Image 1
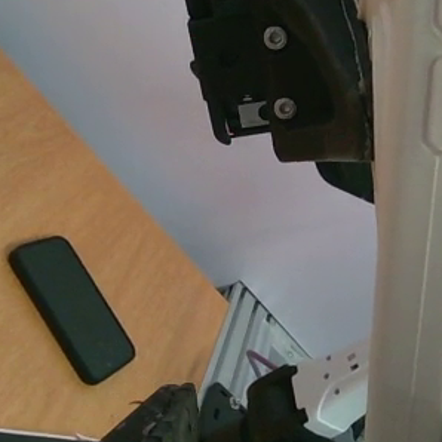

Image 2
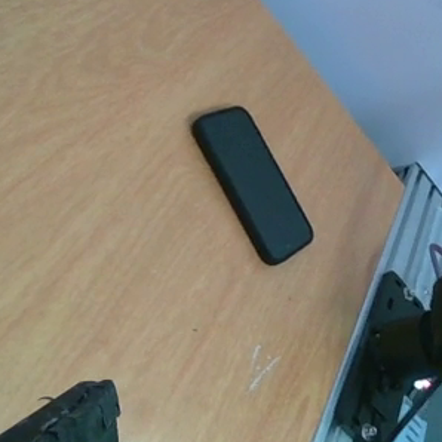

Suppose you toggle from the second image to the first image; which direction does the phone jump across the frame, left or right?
Left
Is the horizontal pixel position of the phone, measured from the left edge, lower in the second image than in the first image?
No
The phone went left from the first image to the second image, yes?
No
